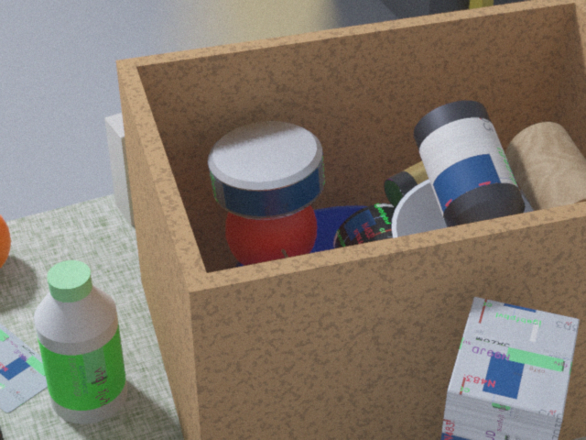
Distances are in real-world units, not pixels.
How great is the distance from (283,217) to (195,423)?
18.0 cm

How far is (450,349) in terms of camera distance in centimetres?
70.5

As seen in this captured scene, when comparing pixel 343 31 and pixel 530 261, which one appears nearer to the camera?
pixel 530 261

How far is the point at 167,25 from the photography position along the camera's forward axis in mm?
2665

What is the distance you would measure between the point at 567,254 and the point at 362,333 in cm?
13.7

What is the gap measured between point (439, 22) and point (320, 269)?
302 millimetres

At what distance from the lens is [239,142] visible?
815 millimetres

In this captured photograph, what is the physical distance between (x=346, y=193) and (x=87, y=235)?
243 mm

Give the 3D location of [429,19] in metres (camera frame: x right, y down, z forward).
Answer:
(0.107, -0.156, 0.852)

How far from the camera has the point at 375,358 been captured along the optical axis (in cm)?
69.0

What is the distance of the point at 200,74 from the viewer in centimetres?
81.6

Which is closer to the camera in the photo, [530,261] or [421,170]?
[530,261]

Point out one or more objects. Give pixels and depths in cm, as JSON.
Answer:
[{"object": "can", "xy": [266, 170], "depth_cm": 78.5}, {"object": "bottle", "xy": [81, 346], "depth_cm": 76.9}]

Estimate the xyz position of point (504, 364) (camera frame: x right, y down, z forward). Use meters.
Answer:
(0.119, 0.081, 0.610)

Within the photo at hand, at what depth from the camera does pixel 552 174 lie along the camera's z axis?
73.9 centimetres

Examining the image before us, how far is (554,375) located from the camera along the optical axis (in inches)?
23.77

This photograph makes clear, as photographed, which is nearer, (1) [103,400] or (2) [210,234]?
(1) [103,400]

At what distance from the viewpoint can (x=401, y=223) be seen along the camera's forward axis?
0.788 metres
